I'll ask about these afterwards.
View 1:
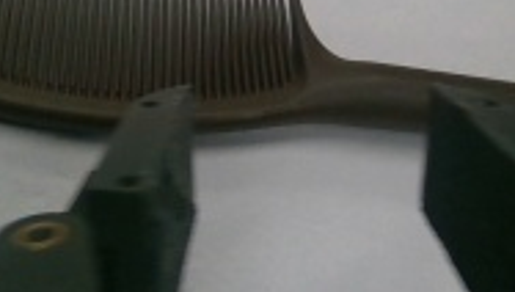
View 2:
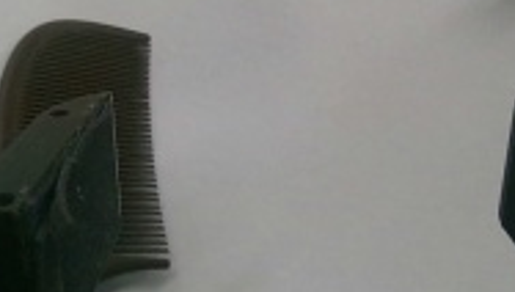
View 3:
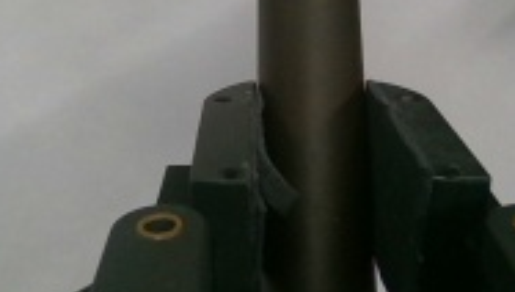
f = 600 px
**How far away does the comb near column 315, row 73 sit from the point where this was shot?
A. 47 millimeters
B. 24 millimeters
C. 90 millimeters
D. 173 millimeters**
C. 90 millimeters

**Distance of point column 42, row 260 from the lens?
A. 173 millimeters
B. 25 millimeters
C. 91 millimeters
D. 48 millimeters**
A. 173 millimeters

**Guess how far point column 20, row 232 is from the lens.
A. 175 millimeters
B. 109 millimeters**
A. 175 millimeters

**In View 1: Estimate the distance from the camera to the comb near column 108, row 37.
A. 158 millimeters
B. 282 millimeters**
A. 158 millimeters

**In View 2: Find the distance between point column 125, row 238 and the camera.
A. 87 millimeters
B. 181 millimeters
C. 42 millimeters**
B. 181 millimeters

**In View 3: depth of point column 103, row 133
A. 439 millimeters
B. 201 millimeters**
B. 201 millimeters

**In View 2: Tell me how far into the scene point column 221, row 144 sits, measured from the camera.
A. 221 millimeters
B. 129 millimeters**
A. 221 millimeters

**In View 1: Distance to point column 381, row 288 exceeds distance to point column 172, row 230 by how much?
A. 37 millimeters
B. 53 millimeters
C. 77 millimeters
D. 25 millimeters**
C. 77 millimeters

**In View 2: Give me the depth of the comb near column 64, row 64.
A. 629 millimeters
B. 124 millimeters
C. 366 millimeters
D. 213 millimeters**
D. 213 millimeters

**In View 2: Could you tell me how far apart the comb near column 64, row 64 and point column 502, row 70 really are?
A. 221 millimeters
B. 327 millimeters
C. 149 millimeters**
A. 221 millimeters

